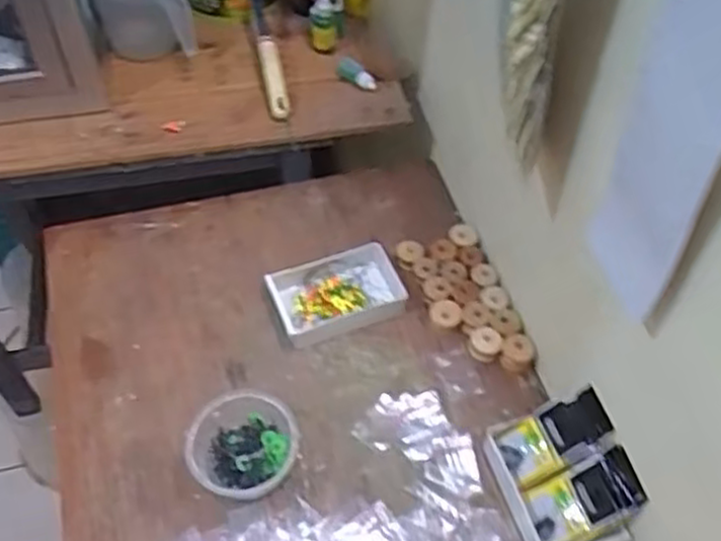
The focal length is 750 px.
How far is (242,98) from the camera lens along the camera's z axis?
3.107 ft

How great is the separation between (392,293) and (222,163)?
0.278m

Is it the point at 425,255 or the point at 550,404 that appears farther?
the point at 425,255

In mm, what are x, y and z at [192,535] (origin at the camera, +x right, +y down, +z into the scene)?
(-154, 243, 690)

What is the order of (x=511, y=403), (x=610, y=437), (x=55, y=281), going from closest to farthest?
(x=610, y=437) < (x=511, y=403) < (x=55, y=281)

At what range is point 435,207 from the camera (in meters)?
0.963

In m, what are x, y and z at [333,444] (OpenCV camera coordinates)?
(-0.027, 0.175, 0.754)

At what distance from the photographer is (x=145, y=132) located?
0.902 meters

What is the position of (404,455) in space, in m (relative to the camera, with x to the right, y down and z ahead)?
(0.044, 0.185, 0.750)

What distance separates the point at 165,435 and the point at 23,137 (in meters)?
0.409

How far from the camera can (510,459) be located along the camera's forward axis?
73.3 centimetres

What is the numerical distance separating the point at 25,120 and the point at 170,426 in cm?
41.6

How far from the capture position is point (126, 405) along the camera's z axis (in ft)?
2.551

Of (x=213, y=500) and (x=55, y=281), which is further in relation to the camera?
(x=55, y=281)

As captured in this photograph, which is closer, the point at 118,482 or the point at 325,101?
the point at 118,482

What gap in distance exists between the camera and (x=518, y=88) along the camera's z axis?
0.583 meters

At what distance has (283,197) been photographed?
95.9 cm

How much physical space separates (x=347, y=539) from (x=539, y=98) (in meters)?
0.424

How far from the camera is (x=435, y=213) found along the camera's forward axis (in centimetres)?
95.8

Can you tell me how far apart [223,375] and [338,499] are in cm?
18.9

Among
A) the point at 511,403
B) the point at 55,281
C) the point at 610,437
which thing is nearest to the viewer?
the point at 610,437

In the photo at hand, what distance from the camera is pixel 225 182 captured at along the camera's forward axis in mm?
1006

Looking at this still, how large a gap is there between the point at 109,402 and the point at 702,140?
0.608m
